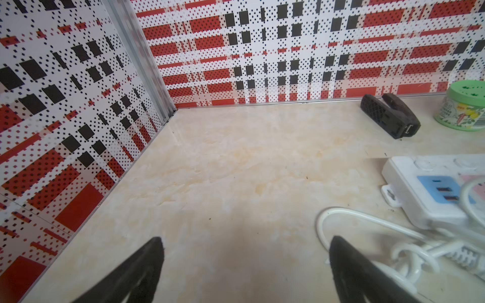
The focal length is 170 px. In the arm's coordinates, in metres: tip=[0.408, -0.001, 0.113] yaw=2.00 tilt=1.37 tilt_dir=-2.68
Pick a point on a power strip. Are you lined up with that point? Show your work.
Power strip: pixel (425, 180)
Spot straight below the gripper: (261, 301)
Error right in the picture ≈ 0.197 m
Error up in the picture ≈ 0.086 m
Picture right, in the arm's axes = (cos(yaw), sin(yaw)) = (cos(2.00), sin(2.00)) = (-0.416, 0.909)
Picture up, in the arm's axes = (-sin(yaw), cos(yaw)) = (-0.909, -0.416)
Move = error right × picture right + error up × picture up = 0.197 × (-0.416, 0.909) + 0.086 × (-0.909, -0.416) = (-0.160, 0.143) m
Target = tip + move = (0.408, -0.001) + (-0.160, 0.143) = (0.248, 0.142) m
Length of the move = √((-0.160)² + 0.143²) = 0.215 m
Lined up (within 0.02 m)? 0.215 ≥ 0.02, so no
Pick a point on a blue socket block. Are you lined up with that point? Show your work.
Blue socket block: pixel (442, 186)
Spot straight below the gripper: (261, 301)
Error right in the picture ≈ 0.207 m
Error up in the picture ≈ 0.077 m
Picture right, in the arm's axes = (cos(yaw), sin(yaw)) = (cos(2.00), sin(2.00)) = (-0.416, 0.909)
Picture up, in the arm's axes = (-sin(yaw), cos(yaw)) = (-0.909, -0.416)
Move = error right × picture right + error up × picture up = 0.207 × (-0.416, 0.909) + 0.077 × (-0.909, -0.416) = (-0.156, 0.156) m
Target = tip + move = (0.408, -0.001) + (-0.156, 0.156) = (0.252, 0.155) m
Length of the move = √((-0.156)² + 0.156²) = 0.221 m
Lined up (within 0.02 m)? 0.221 ≥ 0.02, so no
